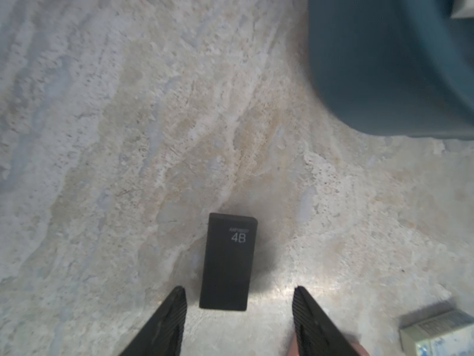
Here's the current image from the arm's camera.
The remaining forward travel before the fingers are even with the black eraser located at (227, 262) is 0.9 centimetres.
